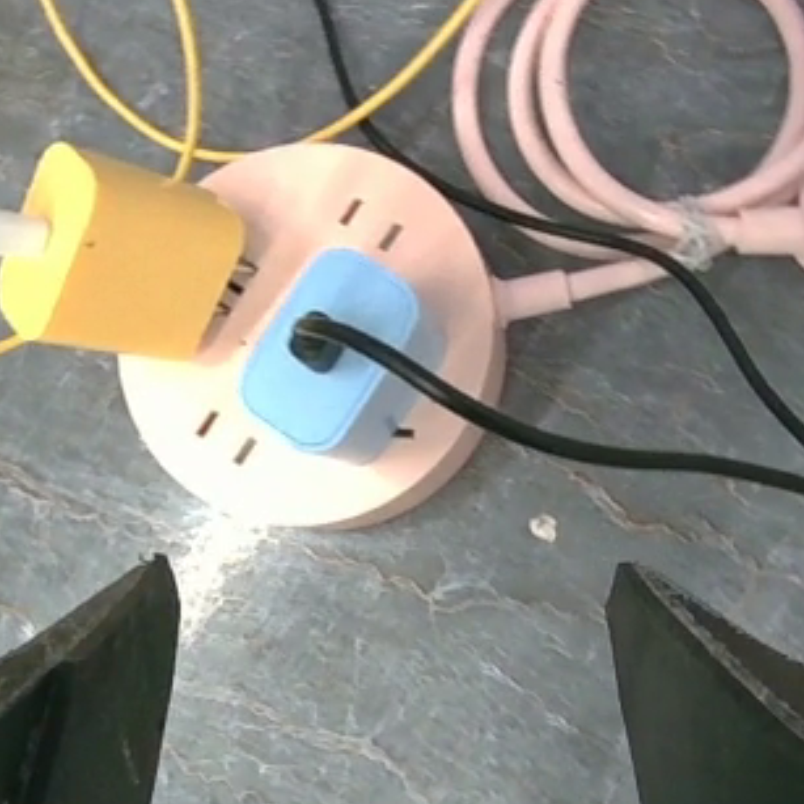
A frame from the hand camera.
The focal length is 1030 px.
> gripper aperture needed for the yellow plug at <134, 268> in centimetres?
Best guess: 4 cm.
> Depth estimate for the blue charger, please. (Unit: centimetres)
Roughly 21 cm from the viewpoint.
